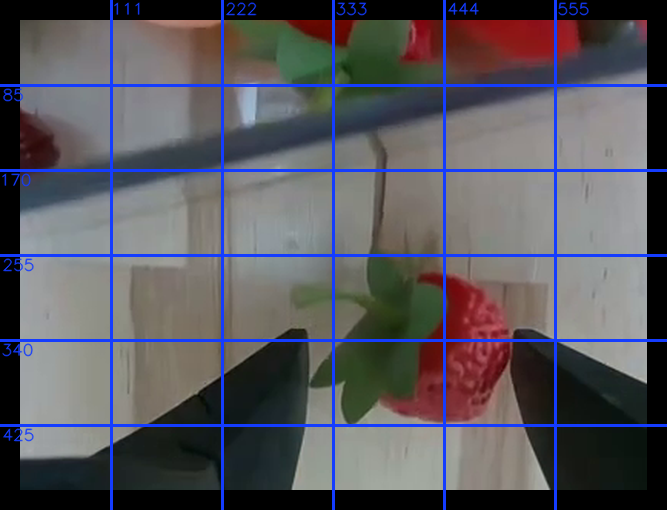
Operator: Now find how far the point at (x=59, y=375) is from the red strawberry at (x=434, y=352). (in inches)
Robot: 3.6 in
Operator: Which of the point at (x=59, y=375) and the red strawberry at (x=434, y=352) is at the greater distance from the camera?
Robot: the point at (x=59, y=375)
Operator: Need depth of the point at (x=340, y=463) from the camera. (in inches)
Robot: 4.9 in
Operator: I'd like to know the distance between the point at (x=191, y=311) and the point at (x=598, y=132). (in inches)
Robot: 4.2 in
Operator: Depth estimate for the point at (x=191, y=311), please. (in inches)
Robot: 4.9 in
